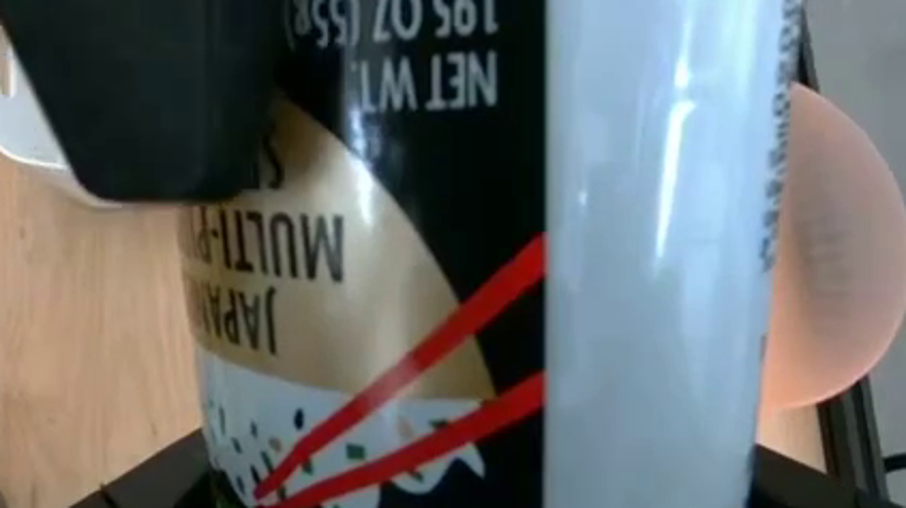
Sideways, where's the pink disc at column 840, row 245 compared to the fingertips? Measure in inches. Round it. right: 10 inches
Estimate how much forward motion is left before the fingertips come level with the pink disc at column 840, row 245. Measure in inches. Round it. 11 inches
